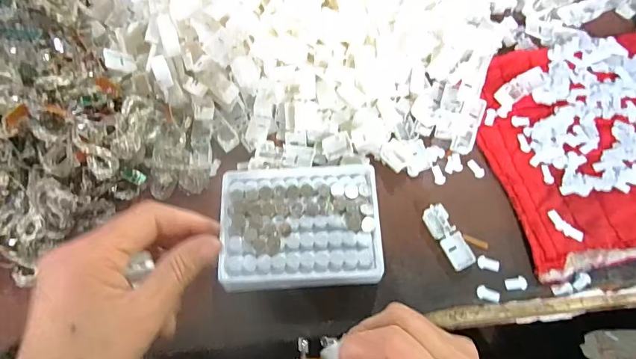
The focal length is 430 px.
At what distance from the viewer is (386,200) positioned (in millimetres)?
389

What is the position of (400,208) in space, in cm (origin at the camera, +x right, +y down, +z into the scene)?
(7.4, 2.6, 38.6)

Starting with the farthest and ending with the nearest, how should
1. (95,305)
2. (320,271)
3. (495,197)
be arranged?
(495,197) > (320,271) > (95,305)

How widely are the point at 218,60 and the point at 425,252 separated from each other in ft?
0.823

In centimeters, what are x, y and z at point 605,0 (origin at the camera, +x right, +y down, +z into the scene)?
(30.4, -18.9, 45.3)

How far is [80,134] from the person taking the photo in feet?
1.169

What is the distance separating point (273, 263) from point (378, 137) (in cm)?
14.8

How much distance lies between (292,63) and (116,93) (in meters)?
0.160

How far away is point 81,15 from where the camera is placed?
0.464 metres

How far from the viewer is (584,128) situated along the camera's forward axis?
1.318ft

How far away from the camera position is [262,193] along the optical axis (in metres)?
0.361

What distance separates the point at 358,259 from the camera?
1.132ft

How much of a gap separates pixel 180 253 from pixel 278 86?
21.0 centimetres

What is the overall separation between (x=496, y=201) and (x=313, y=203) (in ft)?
0.543

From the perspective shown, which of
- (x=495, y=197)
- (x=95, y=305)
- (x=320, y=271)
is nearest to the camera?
(x=95, y=305)

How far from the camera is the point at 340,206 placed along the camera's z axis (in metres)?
0.356

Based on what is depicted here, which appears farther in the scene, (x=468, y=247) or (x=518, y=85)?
(x=518, y=85)

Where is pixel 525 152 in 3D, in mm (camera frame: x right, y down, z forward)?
(191, -25, 393)

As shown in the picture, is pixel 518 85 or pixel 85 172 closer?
pixel 85 172

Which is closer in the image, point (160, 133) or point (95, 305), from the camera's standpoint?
point (95, 305)

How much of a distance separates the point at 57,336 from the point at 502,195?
0.346m

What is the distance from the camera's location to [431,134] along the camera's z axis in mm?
404

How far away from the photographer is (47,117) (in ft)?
1.167
